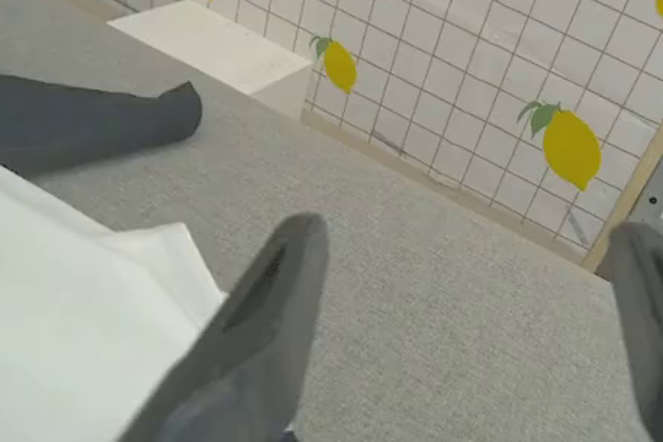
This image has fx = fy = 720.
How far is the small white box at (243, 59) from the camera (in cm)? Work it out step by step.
Physical size ≈ 25.1 cm
Endpoints: (146, 10), (307, 91)
Size in the image = √((307 - 146)² + (91 - 10)²) = 180 px
Distance from the camera = focal length · physical size / size in the image = 720 · 25.1 / 180 = 100.4 cm
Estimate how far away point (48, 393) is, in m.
0.220
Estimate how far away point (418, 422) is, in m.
0.290
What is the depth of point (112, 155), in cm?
36.2
